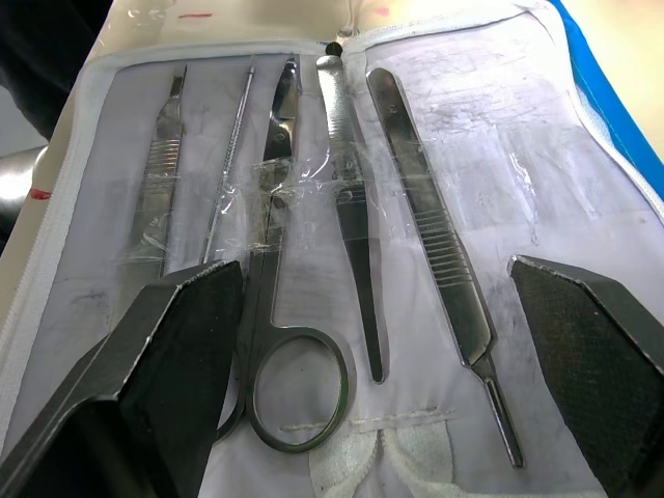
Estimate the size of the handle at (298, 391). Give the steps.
Physical span ≈ 2.6 cm
Endpoints: (287, 452), (310, 329)
Span in pixels = sqrt((310 - 287)^2 + (452 - 329)^2) = 125 px
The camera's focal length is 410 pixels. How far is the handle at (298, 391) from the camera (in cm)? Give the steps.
Depth = focal length * physical span / span in pixels = 410 * 2.6 / 125 = 8.5 cm
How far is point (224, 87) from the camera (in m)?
0.144
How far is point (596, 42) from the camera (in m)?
0.137
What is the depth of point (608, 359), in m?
0.065
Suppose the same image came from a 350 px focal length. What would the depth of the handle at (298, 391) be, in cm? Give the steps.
Depth = focal length * physical span / span in pixels = 350 * 2.6 / 125 = 7.3 cm
